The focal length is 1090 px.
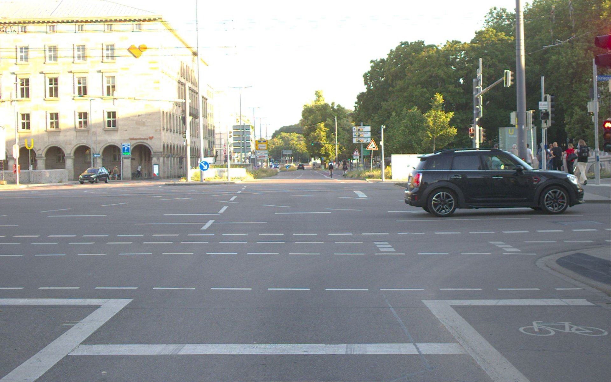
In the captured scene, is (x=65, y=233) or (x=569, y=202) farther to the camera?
(x=569, y=202)

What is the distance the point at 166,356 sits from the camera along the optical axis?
8.80 meters

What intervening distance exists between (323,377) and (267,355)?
1041 mm

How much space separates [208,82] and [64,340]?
2192 inches

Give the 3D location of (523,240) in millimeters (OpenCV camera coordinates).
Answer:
(4108, 993, 20411)

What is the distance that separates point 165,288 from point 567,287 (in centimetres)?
502

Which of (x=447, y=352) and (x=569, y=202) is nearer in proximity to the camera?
(x=447, y=352)

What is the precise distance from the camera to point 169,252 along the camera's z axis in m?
17.9

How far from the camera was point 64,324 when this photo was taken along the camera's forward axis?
10566 millimetres

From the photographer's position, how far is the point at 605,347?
30.3 feet

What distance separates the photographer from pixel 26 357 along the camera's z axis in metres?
8.78

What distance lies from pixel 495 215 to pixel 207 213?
760cm

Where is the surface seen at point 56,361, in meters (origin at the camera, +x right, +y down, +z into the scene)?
(-1.95, 1.36, 8.60)

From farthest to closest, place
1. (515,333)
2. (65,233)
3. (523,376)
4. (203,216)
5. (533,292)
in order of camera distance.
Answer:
(203,216)
(65,233)
(533,292)
(515,333)
(523,376)

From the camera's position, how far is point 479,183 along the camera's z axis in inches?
1017

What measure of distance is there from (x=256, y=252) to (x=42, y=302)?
6.34 metres

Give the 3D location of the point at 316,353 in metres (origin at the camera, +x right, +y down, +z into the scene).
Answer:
(0.11, 1.37, 9.05)

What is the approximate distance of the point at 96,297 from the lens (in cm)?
1249

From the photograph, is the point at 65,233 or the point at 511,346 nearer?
the point at 511,346

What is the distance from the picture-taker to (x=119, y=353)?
8952 millimetres

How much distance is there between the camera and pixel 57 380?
26.0 feet

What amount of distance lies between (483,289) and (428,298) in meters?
1.20

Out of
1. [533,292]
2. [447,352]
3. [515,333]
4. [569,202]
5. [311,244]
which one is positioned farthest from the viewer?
[569,202]
